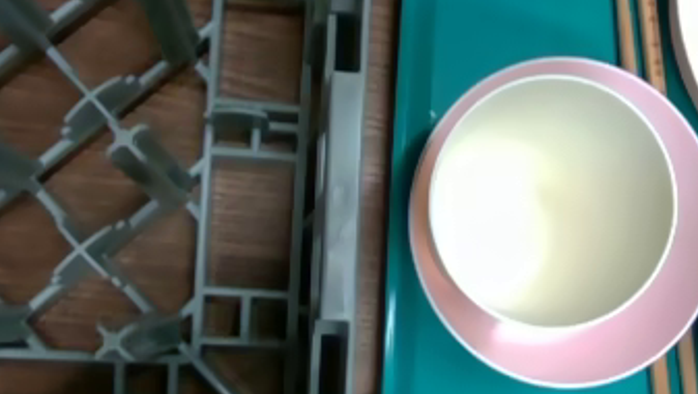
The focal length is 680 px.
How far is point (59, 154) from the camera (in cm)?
24.2
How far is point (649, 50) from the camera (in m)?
0.295
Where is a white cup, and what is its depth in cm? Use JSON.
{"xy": [549, 183], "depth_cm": 26.2}
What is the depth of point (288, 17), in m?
0.272
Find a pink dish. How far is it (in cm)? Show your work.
Pixel: (583, 357)
Opposite edges: (564, 59), (564, 386)
Apparent span = 386 - 59 = 327 px
True span ≈ 11.5 cm
Distance from the camera = focal length * true span / apparent span = 680 * 11.5 / 327 = 23.9 cm
